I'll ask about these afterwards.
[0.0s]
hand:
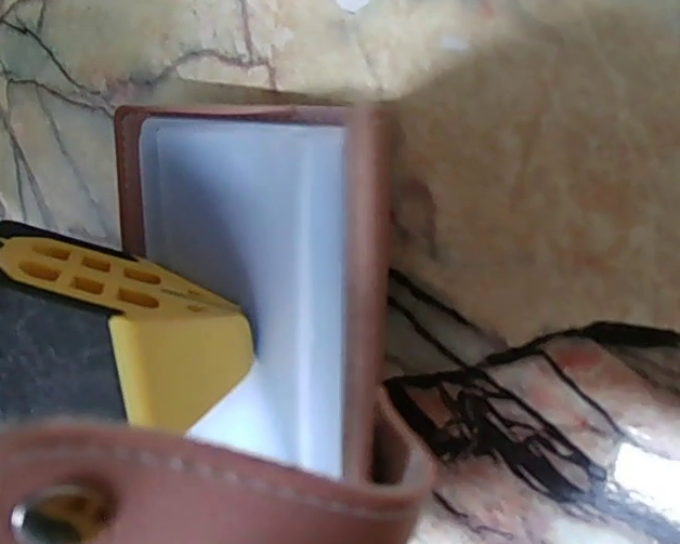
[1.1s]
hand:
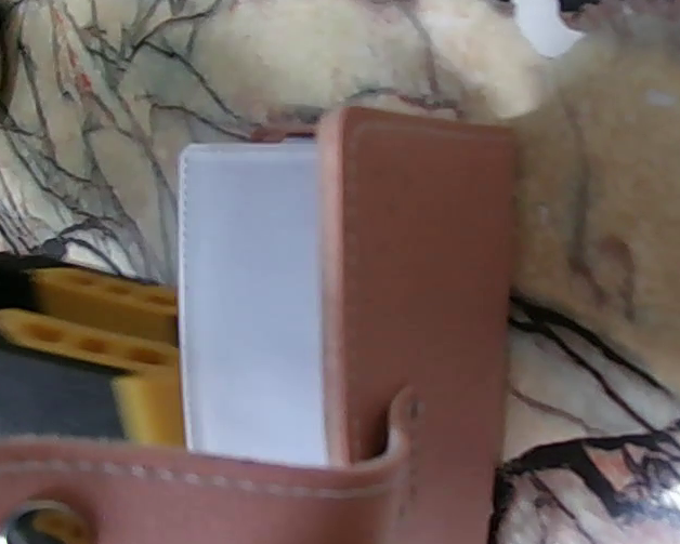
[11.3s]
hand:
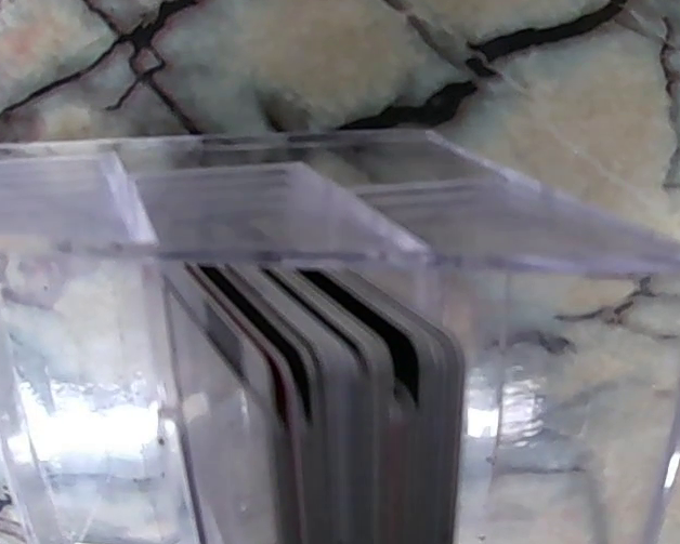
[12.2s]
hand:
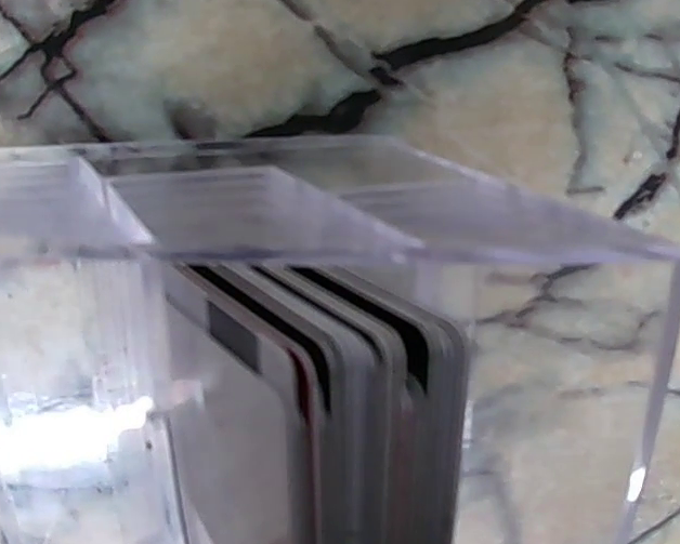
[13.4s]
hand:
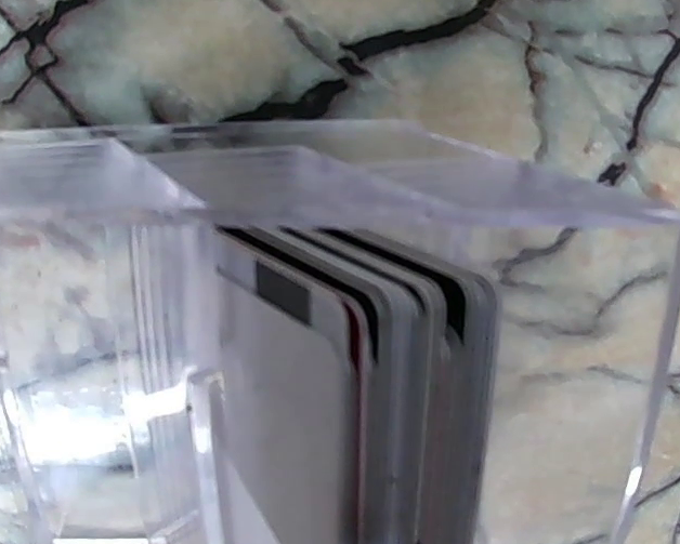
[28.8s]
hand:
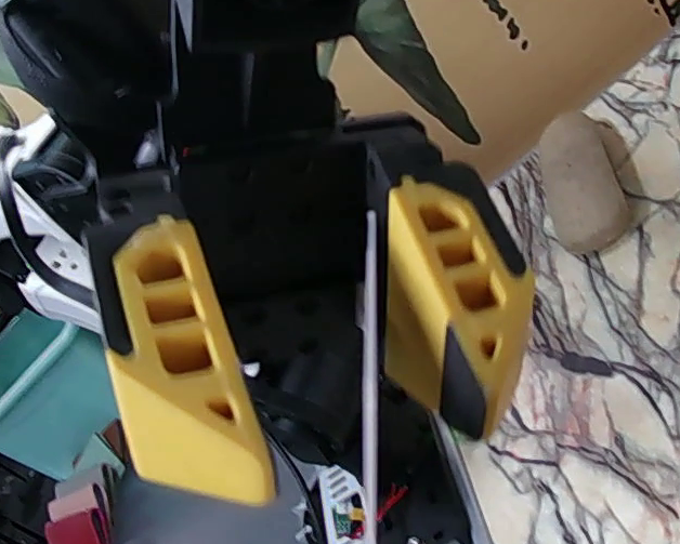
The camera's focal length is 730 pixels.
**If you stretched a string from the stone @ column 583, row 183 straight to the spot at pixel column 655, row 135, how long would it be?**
0.089 meters.

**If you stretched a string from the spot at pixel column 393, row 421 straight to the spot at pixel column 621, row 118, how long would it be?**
0.335 meters.

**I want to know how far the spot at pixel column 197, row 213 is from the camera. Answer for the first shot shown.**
0.179 meters.

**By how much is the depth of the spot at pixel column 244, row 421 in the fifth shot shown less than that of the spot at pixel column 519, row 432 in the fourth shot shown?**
0.058 meters.

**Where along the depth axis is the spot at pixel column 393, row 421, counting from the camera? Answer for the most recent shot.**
0.549 meters.

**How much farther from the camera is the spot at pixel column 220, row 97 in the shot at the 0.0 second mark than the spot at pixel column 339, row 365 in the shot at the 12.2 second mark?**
0.107 meters.

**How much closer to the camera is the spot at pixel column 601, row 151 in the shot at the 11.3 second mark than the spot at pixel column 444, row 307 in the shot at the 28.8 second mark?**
0.022 meters.

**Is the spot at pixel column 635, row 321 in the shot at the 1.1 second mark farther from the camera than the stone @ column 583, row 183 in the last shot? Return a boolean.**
False

